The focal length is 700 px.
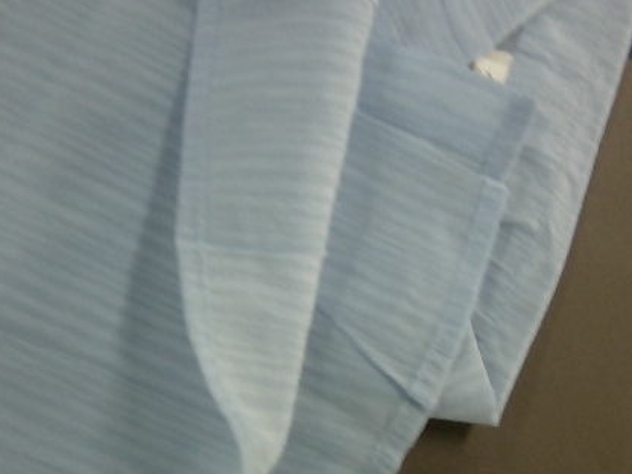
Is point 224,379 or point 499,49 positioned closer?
point 224,379

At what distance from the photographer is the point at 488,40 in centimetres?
24.9

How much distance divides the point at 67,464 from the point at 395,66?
161 millimetres

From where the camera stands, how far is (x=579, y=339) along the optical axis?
0.239 metres

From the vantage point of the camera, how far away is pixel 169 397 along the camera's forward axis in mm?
201

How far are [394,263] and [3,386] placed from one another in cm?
12.1

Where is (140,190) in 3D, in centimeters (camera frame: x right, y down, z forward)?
(-5.3, -1.4, 21.3)

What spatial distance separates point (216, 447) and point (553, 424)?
113 millimetres

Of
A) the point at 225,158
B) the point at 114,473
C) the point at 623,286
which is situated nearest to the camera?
the point at 114,473

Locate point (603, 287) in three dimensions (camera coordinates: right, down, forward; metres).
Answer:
(0.101, 0.018, 0.244)

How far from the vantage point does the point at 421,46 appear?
0.799 feet

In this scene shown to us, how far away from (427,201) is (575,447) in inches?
3.82

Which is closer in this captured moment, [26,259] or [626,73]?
[26,259]

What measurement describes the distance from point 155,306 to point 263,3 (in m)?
0.102

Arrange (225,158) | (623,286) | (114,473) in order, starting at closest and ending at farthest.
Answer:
(114,473) → (225,158) → (623,286)

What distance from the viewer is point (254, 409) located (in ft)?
0.662

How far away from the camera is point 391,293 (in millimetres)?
221

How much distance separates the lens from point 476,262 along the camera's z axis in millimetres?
228

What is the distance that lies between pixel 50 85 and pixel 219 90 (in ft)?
0.165

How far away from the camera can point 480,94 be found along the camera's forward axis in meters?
0.240

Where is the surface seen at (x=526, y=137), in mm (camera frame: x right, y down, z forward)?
(72, -34, 241)

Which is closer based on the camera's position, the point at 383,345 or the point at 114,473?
the point at 114,473

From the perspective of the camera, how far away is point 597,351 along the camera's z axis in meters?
0.239
